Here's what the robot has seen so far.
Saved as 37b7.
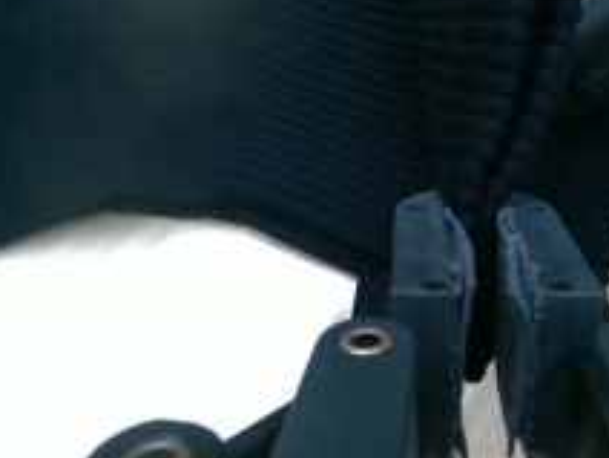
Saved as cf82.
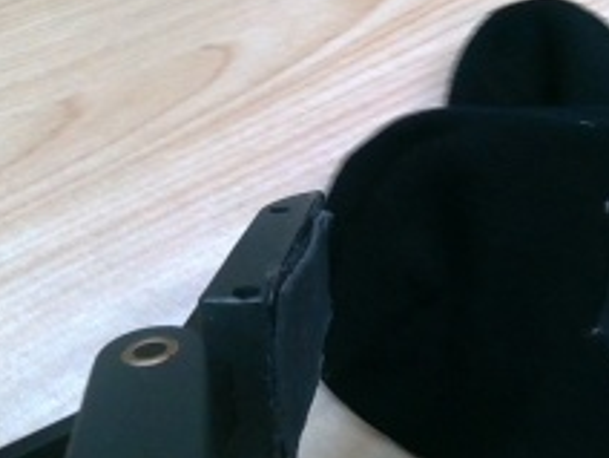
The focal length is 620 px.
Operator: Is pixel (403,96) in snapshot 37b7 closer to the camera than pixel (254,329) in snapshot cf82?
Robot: No.
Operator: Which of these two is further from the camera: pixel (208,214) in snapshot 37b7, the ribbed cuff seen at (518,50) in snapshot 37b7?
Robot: Pixel (208,214) in snapshot 37b7.
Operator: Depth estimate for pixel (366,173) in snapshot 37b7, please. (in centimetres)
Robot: ~14.1 cm.
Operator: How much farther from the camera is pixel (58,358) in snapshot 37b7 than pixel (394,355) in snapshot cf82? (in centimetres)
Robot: 3.1 cm.
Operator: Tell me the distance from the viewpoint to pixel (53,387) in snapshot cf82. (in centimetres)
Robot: ~13.8 cm.
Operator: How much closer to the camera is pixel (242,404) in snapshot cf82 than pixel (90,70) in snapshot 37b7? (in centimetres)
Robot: 10.6 cm.
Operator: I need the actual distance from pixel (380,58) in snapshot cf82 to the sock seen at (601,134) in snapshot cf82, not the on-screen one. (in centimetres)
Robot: ~6.3 cm.
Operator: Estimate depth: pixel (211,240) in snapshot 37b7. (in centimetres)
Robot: ~14.9 cm.
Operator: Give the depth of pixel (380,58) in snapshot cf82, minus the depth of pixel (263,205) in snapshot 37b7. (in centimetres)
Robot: 2.2 cm.
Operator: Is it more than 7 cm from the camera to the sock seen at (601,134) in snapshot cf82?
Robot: Yes.
